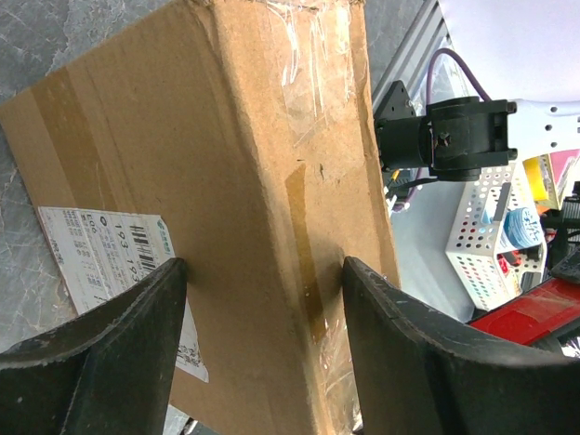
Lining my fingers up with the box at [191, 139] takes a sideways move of 2 centimetres left.
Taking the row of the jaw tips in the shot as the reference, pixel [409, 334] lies below it.
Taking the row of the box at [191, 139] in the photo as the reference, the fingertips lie below it.
